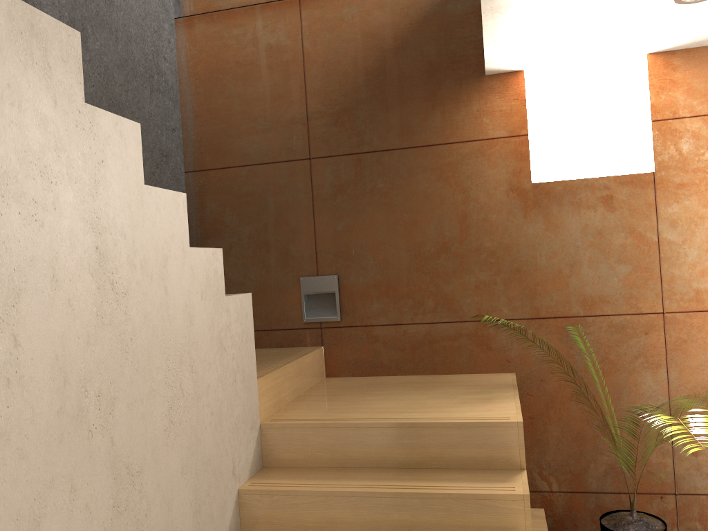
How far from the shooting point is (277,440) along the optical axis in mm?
2516

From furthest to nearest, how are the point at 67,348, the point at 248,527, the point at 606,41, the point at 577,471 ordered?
the point at 577,471 → the point at 606,41 → the point at 248,527 → the point at 67,348

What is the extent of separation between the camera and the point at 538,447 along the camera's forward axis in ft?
10.6

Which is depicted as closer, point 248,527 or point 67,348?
point 67,348

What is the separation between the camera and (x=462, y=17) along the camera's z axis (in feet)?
10.9

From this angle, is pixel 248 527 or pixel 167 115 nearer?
pixel 248 527

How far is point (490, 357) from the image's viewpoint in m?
3.30

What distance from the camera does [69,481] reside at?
1.42 metres

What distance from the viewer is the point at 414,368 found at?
11.1ft

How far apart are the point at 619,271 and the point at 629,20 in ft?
3.97

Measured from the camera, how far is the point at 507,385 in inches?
117

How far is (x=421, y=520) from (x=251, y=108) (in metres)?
2.47

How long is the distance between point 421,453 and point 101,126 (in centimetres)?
163

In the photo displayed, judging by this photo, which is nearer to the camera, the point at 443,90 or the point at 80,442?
the point at 80,442

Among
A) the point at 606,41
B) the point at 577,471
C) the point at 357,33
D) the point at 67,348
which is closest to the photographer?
the point at 67,348

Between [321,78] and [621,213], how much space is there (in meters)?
1.78

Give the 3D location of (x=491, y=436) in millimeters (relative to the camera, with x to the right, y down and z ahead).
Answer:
(520, 648, 2321)

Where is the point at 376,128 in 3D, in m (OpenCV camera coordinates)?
(0.13, -0.77, 3.43)

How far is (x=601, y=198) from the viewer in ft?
10.4

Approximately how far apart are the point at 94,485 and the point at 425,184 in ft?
7.69

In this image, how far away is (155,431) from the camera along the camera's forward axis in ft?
5.83

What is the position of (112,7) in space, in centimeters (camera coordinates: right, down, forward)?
(-121, -129, 308)

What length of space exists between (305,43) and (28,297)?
2596 millimetres
